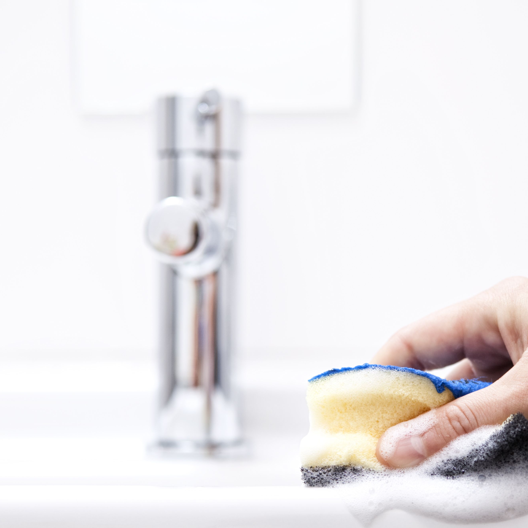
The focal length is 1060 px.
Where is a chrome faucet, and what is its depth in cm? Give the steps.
Pixel: (196, 274)
Endpoints: (196, 451), (200, 97)
Apparent size = √((200 - 196)² + (451 - 97)²) = 354 px
Actual size ≈ 15.5 cm
Depth = focal length · actual size / apparent size = 1060 · 15.5 / 354 = 46.4 cm
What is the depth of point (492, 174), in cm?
53.1
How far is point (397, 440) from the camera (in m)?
0.290
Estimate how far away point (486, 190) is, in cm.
53.2
